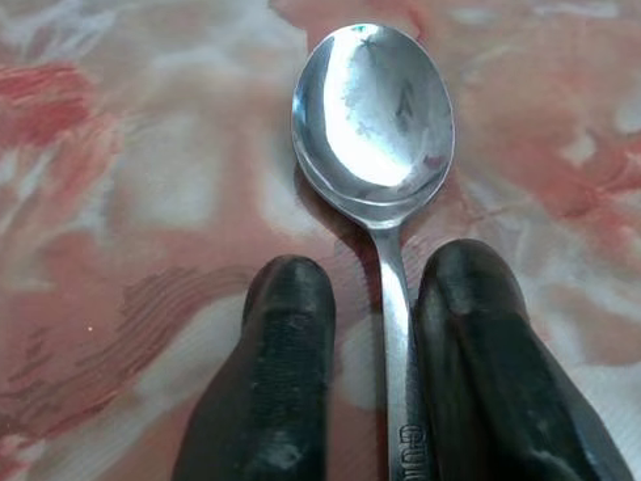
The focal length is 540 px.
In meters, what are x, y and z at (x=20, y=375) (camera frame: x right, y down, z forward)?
(-0.059, 0.027, 0.104)

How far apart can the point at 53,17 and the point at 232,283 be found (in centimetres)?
13.1

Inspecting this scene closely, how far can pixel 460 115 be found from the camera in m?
0.148

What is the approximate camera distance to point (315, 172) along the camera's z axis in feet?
0.427

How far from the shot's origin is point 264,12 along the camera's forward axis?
18.4 cm

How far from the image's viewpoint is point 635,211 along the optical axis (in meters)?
0.127

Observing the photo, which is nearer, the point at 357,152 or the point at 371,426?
the point at 371,426

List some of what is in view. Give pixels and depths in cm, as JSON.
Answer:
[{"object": "spoon", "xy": [375, 126], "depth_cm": 13.0}]

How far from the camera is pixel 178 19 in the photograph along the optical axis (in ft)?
0.598

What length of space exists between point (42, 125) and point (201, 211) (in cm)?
5.9

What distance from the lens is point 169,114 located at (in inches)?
5.96

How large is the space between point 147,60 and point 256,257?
86 mm

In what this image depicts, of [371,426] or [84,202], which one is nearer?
[371,426]

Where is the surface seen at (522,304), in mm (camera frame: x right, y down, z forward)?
(36, 11, 92)

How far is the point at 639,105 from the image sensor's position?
152mm

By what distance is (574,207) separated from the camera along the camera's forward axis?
5.03 inches

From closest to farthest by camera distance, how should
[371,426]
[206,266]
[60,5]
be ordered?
1. [371,426]
2. [206,266]
3. [60,5]

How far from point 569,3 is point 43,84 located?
17.9 centimetres
